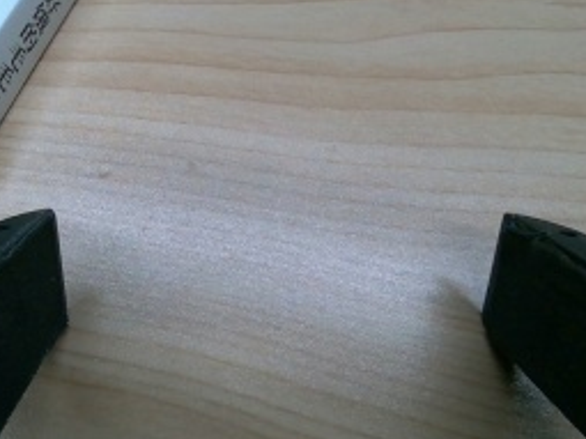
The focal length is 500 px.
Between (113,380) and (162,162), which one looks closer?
(113,380)

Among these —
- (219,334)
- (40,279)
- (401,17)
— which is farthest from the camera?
(401,17)

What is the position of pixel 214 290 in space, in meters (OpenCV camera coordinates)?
(-0.016, 0.015, 0.101)

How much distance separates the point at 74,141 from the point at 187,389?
0.06 metres

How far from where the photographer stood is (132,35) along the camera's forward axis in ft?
0.42

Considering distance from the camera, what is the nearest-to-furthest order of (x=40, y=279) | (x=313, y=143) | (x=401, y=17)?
(x=40, y=279) → (x=313, y=143) → (x=401, y=17)

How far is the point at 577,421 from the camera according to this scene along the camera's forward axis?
7.7 cm

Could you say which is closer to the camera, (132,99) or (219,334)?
(219,334)

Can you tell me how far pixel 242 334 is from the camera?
0.10m

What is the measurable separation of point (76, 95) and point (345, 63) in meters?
0.07

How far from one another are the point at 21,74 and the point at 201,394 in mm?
89

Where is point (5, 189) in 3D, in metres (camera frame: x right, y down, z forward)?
(-0.065, -0.007, 0.106)

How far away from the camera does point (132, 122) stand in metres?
0.12

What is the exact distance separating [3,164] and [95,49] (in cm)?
4.0

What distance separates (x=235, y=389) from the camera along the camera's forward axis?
0.09m

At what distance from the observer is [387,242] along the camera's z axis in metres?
0.11

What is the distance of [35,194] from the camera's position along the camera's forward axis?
106 mm

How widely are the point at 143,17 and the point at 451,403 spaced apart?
0.392 ft

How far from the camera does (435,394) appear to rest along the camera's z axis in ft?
0.32

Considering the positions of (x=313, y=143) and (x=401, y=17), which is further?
(x=401, y=17)

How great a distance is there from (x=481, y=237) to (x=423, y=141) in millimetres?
26

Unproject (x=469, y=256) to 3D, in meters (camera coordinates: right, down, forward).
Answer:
(0.037, 0.008, 0.111)

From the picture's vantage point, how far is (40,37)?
121 millimetres
